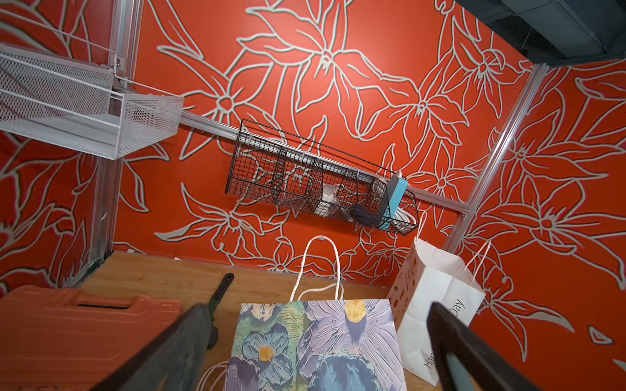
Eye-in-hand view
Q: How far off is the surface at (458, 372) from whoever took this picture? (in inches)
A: Around 3.1 inches.
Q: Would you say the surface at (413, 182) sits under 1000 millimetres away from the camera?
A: Yes.
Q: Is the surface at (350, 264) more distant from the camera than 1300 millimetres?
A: No.
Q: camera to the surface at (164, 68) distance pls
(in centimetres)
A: Around 50.1 centimetres.
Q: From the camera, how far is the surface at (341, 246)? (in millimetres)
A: Around 808 millimetres.
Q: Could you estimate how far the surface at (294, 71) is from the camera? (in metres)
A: Around 0.585 metres.
